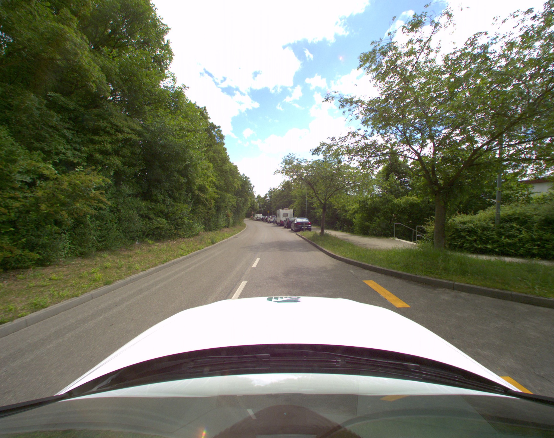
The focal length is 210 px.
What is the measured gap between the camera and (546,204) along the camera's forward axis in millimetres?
7749

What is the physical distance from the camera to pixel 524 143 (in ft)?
18.9

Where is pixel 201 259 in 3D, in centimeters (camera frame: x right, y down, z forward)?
(-304, 159, 789)

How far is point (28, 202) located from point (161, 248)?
13.1ft

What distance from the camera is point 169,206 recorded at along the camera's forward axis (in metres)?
10.6

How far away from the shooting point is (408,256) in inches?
237

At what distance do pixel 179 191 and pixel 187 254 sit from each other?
4.79 meters

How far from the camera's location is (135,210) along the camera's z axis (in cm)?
894

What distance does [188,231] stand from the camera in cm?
1301

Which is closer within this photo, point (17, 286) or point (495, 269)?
point (17, 286)

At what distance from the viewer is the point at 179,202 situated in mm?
11445

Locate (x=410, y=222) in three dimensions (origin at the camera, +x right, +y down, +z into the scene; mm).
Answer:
(9565, 329, 15331)

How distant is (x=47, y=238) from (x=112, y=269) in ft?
5.32

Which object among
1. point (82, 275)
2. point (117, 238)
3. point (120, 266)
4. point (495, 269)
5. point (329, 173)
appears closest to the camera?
point (495, 269)

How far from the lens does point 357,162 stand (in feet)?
21.7

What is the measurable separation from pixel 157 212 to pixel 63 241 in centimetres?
411

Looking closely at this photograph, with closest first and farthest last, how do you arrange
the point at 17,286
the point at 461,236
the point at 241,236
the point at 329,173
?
the point at 17,286
the point at 461,236
the point at 329,173
the point at 241,236

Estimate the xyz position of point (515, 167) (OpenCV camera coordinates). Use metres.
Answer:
(7.00, -1.49, 6.17)

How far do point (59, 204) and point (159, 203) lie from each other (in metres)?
4.93

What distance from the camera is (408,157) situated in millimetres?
6383

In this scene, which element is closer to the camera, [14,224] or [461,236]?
[14,224]

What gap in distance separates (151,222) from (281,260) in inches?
250

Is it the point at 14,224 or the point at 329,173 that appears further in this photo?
the point at 329,173
